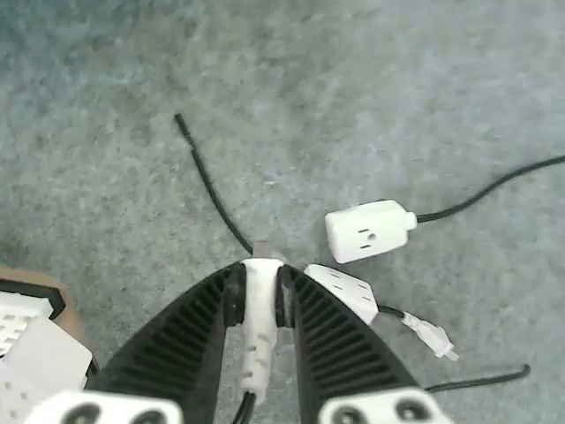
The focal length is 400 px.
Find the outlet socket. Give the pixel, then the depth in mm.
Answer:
[370, 232], 259 mm

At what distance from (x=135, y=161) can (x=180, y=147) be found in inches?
1.04

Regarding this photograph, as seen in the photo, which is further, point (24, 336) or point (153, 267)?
point (153, 267)

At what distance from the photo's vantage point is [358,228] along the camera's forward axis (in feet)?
0.842

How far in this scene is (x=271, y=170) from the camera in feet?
0.814

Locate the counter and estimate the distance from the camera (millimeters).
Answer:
(441,106), 260 millimeters

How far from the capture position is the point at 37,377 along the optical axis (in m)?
0.164

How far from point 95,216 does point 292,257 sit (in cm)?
12.4

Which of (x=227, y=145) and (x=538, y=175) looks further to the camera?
(x=538, y=175)

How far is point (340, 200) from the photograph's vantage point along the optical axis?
0.265m

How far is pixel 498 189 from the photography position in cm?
28.9

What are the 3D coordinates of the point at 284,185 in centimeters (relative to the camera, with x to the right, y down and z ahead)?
(-0.4, -1.8, 25.3)

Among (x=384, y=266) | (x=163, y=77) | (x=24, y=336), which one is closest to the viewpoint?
(x=24, y=336)

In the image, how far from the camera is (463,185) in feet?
0.925

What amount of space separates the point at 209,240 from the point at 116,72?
0.358ft

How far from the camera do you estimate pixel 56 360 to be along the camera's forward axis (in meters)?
0.176

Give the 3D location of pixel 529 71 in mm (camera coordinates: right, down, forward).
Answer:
(158, -94, 266)

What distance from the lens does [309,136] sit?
0.809ft
